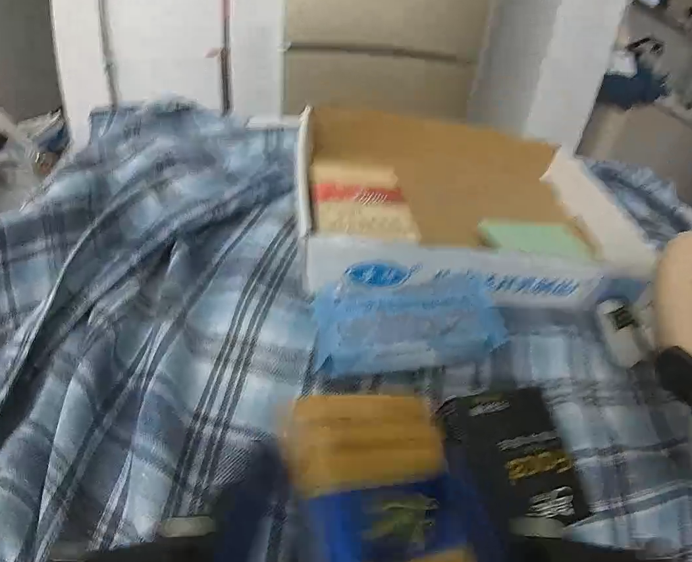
### distance camera the squashy tissue pack located at 388,532
[centimeters] Digits only.
9.2

### Which one is closer up, the spot at pixel 313,23 or the spot at pixel 570,122?
spot at pixel 313,23

### How far is the spot at pixel 176,51 from where the picture was taken in centimeters? Digits only.
125.7

### Work out how far the spot at pixel 58,189 is from the camera's viewpoint. [centimeters] Digits only.
21.7

### Please identify which of the spot at pixel 444,289 and the spot at pixel 189,70 is nearest the camera.
spot at pixel 444,289

### Find the real distance, not the image one, between the squashy tissue pack located at 388,532 and the spot at pixel 189,70. [centimeters] Digits only.
163.2

